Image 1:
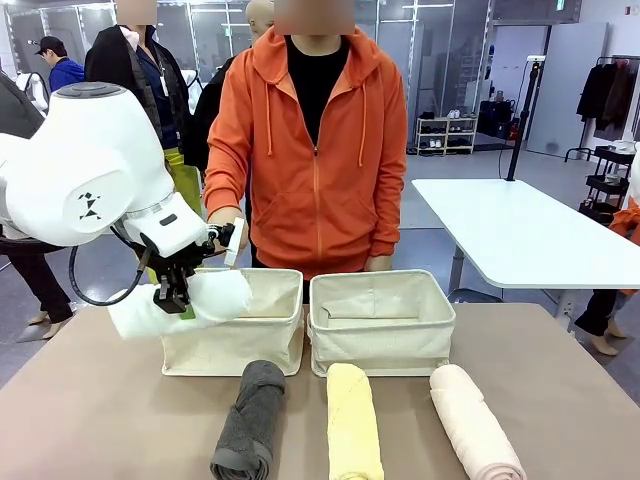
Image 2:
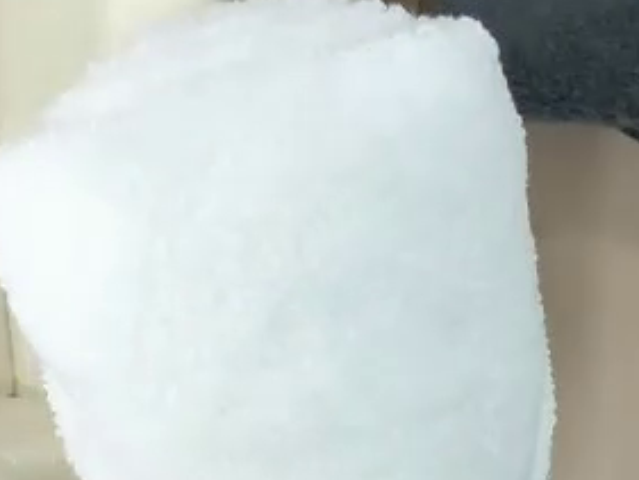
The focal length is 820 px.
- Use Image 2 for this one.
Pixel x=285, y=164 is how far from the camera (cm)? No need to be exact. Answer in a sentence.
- Pixel x=285, y=164 sits about 8 cm away.
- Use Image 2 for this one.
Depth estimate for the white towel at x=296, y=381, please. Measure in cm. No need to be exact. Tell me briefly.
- 8 cm from the camera.
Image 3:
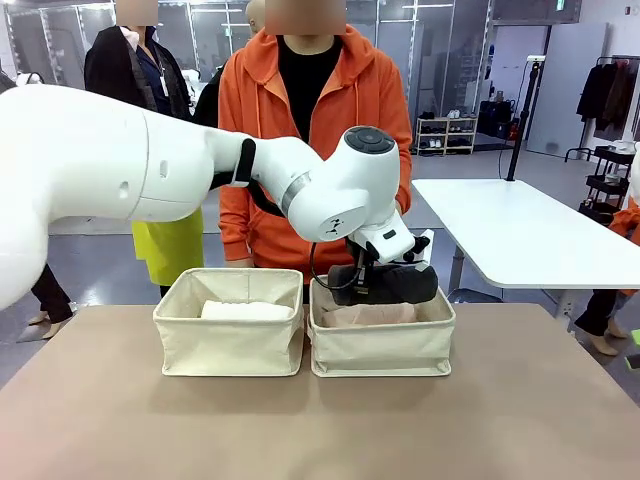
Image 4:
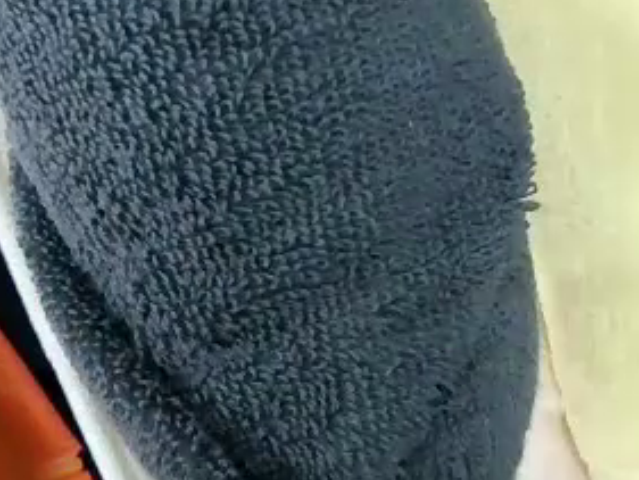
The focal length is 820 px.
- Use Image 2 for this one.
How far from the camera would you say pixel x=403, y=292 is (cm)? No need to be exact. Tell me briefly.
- Estimated at 8 cm.
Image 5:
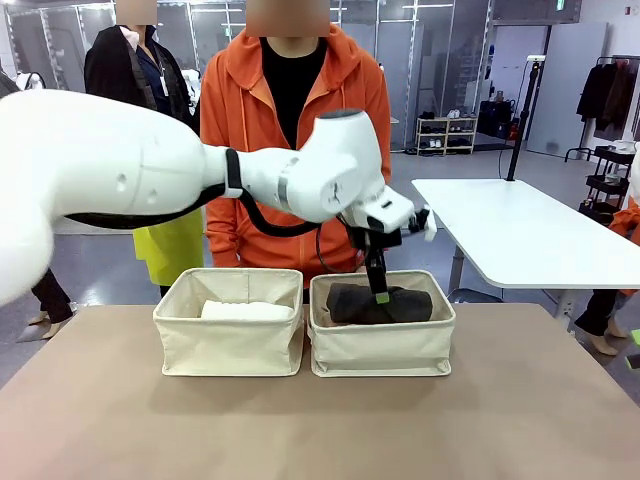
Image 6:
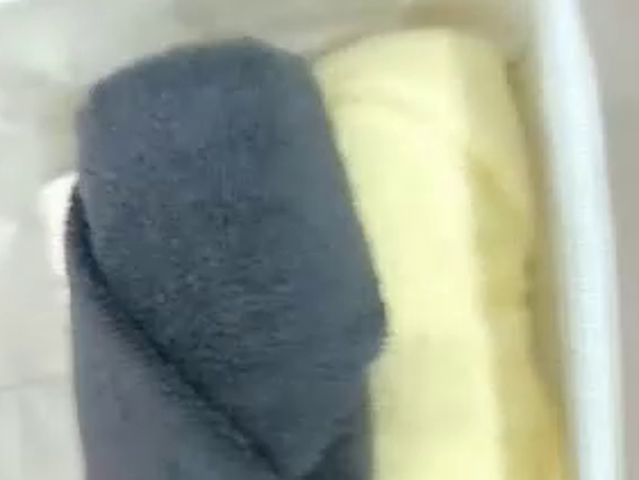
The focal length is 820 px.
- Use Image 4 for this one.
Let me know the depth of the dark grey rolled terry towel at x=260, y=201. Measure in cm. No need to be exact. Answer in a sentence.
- The dark grey rolled terry towel at x=260, y=201 sits about 9 cm away.
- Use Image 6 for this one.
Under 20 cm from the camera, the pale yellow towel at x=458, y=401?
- No
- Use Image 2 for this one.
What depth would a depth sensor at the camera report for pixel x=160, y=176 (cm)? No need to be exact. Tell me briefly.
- Roughly 8 cm.
